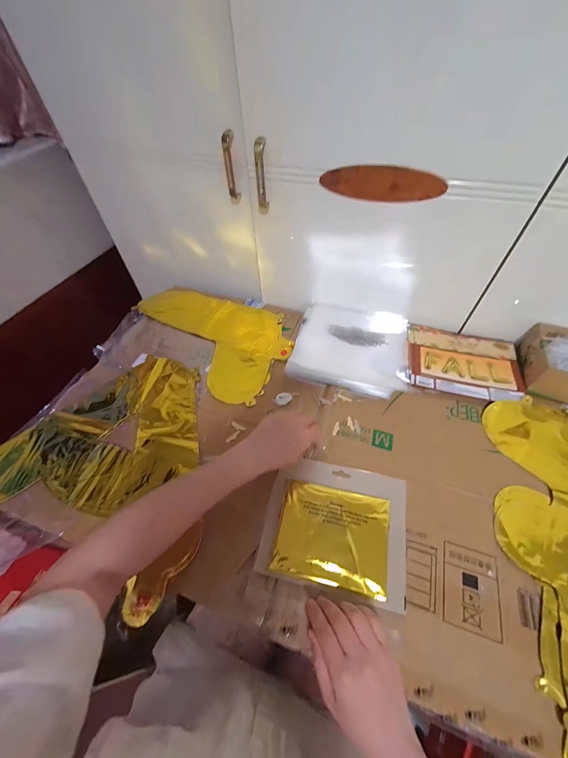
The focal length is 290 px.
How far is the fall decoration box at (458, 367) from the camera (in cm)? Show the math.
Endpoints: (408, 354), (521, 376)
Actual size ≈ 23.0 cm
Size in pixels = √((521 - 408)² + (376 - 354)²) = 115 px
Distance = focal length × actual size / size in pixels = 290 × 23.0 / 115 = 58.0 cm
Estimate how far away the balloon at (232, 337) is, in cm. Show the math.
Endpoints: (158, 293), (253, 404)
Actual size ≈ 32.9 cm
Size in pixels = √((253 - 158)² + (404 - 293)²) = 146 px
Distance = focal length × actual size / size in pixels = 290 × 32.9 / 146 = 65.3 cm
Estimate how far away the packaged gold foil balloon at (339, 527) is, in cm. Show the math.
Endpoints: (264, 521), (405, 556)
Actual size ≈ 20.6 cm
Size in pixels = √((405 - 264)² + (556 - 521)²) = 145 px
Distance = focal length × actual size / size in pixels = 290 × 20.6 / 145 = 41.2 cm
